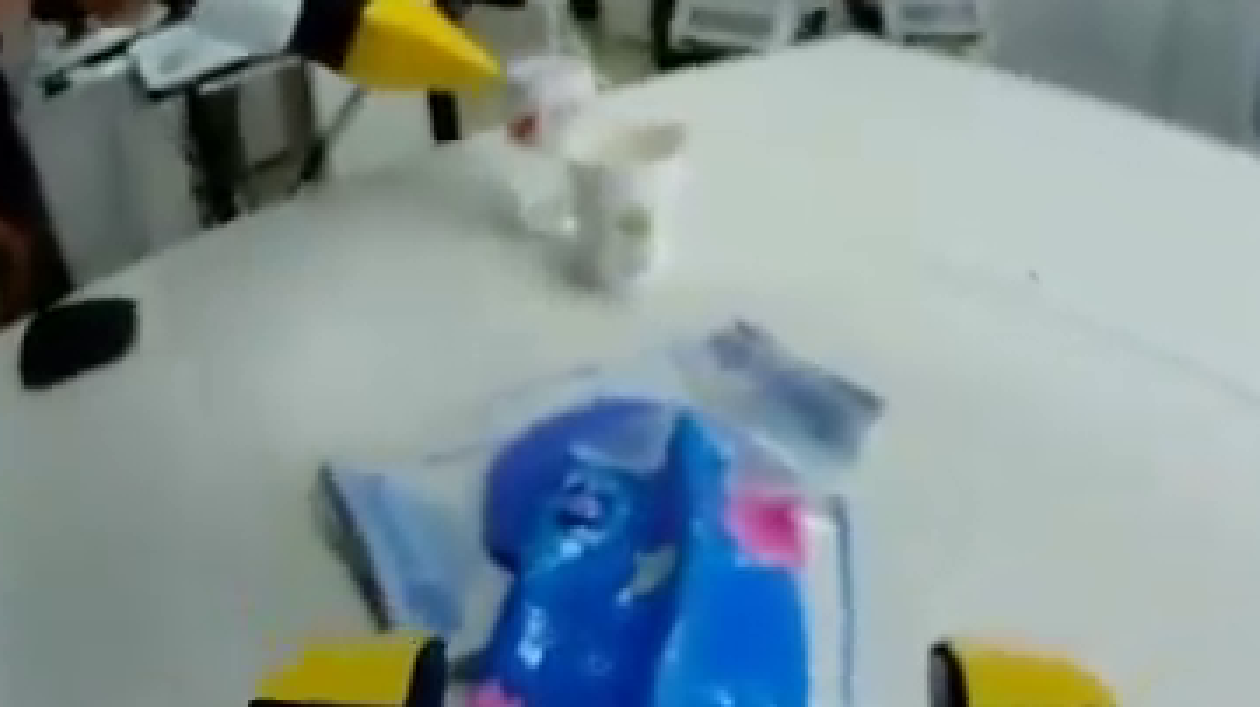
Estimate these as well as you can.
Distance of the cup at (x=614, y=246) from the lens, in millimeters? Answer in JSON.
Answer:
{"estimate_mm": 419}
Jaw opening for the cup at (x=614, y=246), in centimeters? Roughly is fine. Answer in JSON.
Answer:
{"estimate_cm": 6}
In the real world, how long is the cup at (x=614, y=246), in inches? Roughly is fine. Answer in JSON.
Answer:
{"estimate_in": 4}
